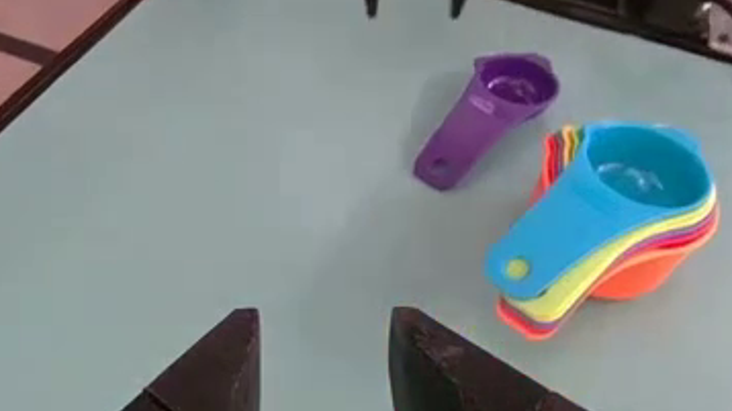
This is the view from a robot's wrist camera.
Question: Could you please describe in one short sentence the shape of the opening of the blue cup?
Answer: The opening of the blue cup is roundish.

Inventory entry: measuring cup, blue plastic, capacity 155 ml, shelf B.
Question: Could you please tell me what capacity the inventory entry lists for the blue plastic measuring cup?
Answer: 155 ml

Question: Identify the one closer to the camera: pixel column 146, row 43 or pixel column 536, row 266.
Answer: pixel column 536, row 266

Question: I want the one farther from the camera, the purple cup at pixel column 485, row 117 or pixel column 29, row 248.
Answer: purple cup at pixel column 485, row 117

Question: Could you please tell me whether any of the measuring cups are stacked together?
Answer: Yes, some are stacked.

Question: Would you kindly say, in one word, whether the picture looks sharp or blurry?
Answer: Blurry

Question: How far is pixel column 48, row 86 from me, looking through this camera in cm? Digits only.
Answer: 42.4

Question: Give me the depth of pixel column 199, row 46. (in cm) Digits only.
Answer: 46.8

